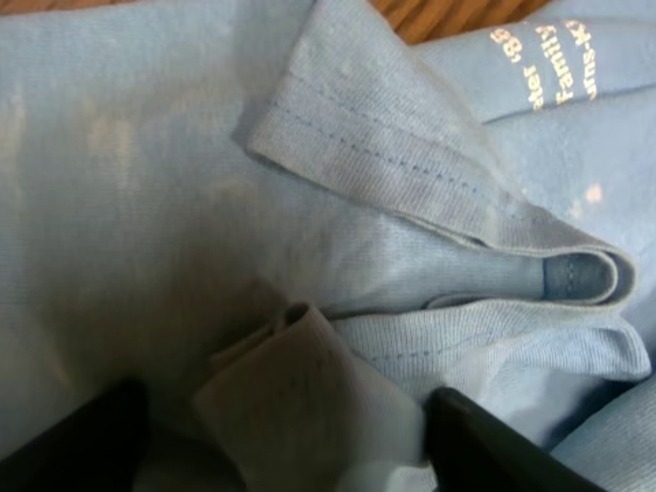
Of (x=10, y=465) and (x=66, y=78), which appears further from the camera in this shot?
(x=66, y=78)

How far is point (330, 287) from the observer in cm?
9.3

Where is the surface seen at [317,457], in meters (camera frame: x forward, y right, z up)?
(0.079, -0.002, -0.038)

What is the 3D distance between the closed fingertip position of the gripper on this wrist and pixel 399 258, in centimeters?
3.9

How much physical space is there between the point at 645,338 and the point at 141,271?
0.140 metres

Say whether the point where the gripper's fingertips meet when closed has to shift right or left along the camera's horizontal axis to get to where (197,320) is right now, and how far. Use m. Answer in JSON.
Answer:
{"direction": "left", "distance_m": 0.018}

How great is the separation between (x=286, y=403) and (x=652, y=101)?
0.433 feet

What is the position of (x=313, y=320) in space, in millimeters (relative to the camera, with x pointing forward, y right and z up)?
(82, -3, -14)

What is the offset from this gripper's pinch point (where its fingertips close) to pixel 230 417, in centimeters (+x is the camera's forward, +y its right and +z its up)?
(-1.6, -0.9, 0.3)

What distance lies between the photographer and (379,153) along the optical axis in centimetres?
9.2

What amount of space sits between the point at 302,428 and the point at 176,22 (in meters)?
0.087

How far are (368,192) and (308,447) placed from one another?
0.164 feet

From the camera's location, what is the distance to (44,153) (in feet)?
0.284

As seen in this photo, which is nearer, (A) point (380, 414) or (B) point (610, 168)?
(A) point (380, 414)

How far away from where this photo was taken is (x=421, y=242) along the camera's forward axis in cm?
9.7

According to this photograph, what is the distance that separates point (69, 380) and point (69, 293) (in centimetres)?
1.8

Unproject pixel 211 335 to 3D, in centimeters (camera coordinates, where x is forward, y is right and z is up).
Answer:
(8.9, -2.4, -1.8)

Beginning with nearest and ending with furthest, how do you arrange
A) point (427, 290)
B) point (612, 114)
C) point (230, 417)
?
point (230, 417) < point (427, 290) < point (612, 114)

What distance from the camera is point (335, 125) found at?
0.092 meters

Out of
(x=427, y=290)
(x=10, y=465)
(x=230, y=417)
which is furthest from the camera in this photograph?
(x=427, y=290)

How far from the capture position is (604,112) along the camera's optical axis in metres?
0.127

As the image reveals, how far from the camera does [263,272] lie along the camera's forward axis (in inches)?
3.63

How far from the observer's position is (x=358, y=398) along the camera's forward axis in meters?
0.080

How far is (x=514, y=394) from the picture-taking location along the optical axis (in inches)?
4.53

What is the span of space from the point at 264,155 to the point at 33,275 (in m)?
0.054

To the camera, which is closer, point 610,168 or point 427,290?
point 427,290

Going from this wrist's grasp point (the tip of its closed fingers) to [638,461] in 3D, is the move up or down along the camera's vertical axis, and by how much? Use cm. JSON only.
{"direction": "down", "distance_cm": 1.9}
